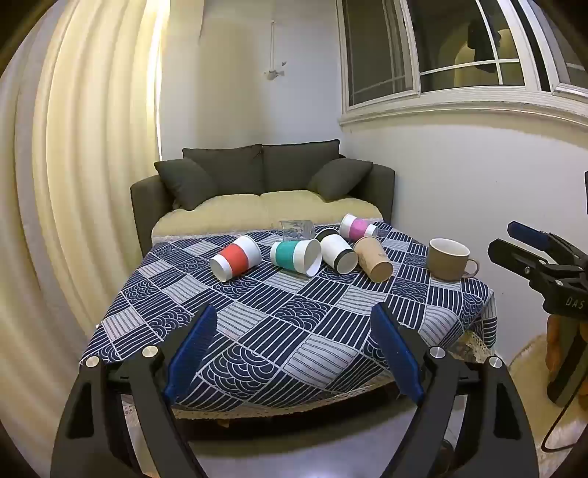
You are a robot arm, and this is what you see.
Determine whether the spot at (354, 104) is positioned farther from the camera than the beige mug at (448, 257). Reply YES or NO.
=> YES
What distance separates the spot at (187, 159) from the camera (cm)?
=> approx. 118.3 centimetres
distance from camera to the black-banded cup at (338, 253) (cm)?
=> approx. 44.7 centimetres
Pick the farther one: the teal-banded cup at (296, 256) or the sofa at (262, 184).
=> the sofa
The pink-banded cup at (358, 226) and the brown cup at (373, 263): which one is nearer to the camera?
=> the brown cup
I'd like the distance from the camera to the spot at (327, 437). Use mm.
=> approx. 443 millimetres
